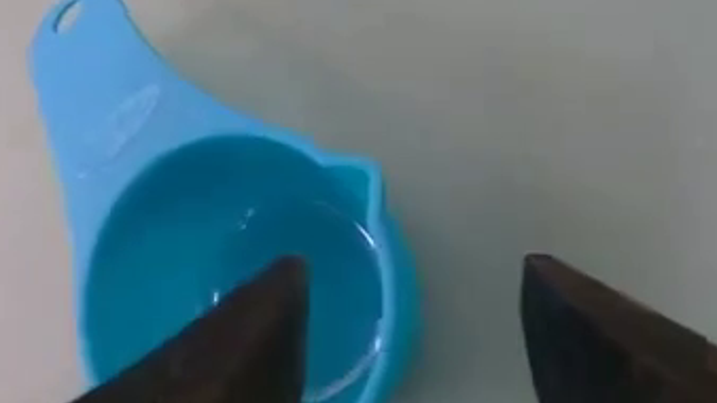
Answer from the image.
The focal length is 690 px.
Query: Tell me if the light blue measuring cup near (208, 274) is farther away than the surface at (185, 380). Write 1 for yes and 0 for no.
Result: 1
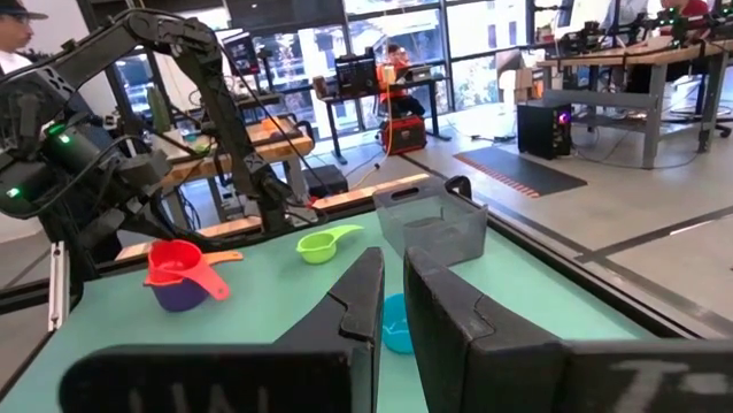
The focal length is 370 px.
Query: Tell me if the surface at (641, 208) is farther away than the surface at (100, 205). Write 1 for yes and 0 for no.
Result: 1
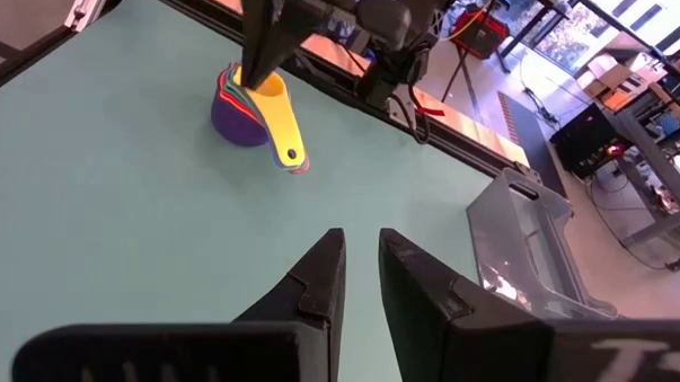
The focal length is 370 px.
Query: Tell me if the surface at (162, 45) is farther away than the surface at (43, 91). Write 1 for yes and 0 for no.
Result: 1
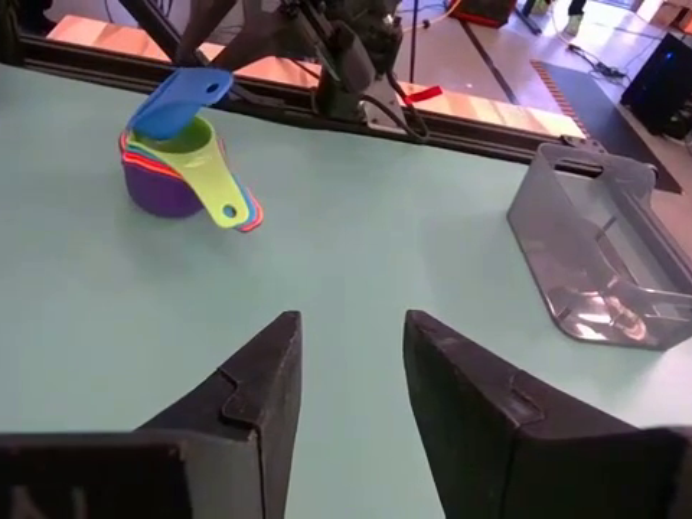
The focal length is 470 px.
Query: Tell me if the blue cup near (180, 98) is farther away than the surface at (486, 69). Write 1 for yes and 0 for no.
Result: 0
